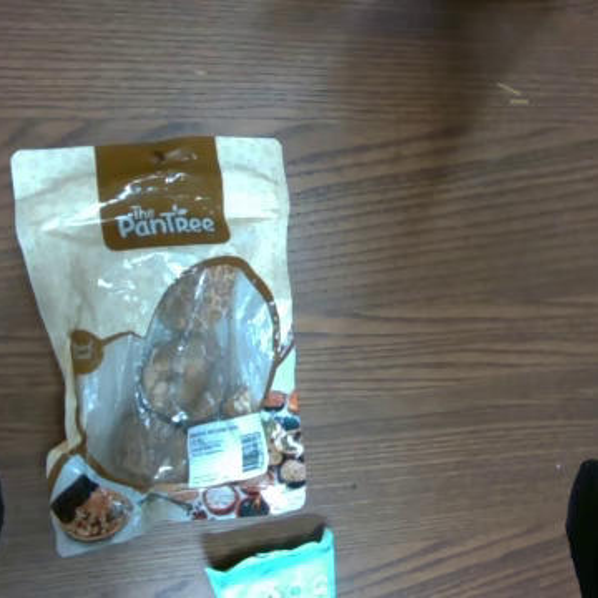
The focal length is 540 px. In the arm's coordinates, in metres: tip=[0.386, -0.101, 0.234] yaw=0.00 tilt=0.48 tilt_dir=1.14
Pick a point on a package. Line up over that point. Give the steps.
Package: at (153, 218)
Spot straight below the gripper: (193, 349)
Error right in the picture ≈ -0.022 m
Error up in the picture ≈ 0.073 m
Picture right, in the arm's axes = (cos(yaw), sin(yaw)) = (cos(0.00), sin(0.00)) = (1.000, 0.000)
Picture up, in the arm's axes = (-sin(yaw), cos(yaw)) = (0.000, 1.000)
Move = error right × picture right + error up × picture up = -0.022 × (1.000, 0.000) + 0.073 × (0.000, 1.000) = (-0.022, 0.073) m
Target = tip + move = (0.386, -0.101) + (-0.022, 0.073) = (0.364, -0.028) m
Length of the move = √((-0.022)² + 0.073²) = 0.076 m
Already lined up (within 0.02 m)? 0.076 ≥ 0.02, so no
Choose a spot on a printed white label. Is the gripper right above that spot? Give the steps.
Printed white label: at (228, 442)
Spot straight below the gripper: (193, 349)
Error right in the picture ≈ 0.021 m
Error up in the picture ≈ -0.055 m
Picture right, in the arm's axes = (cos(yaw), sin(yaw)) = (cos(0.00), sin(0.00)) = (1.000, 0.000)
Picture up, in the arm's axes = (-sin(yaw), cos(yaw)) = (0.000, 1.000)
Move = error right × picture right + error up × picture up = 0.021 × (1.000, 0.000) + (-0.055) × (0.000, 1.000) = (0.021, -0.055) m
Target = tip + move = (0.386, -0.101) + (0.021, -0.055) = (0.407, -0.156) m
Length of the move = √(0.021² + (-0.055)²) = 0.059 m
Lined up (within 0.02 m)? 0.059 ≥ 0.02, so no
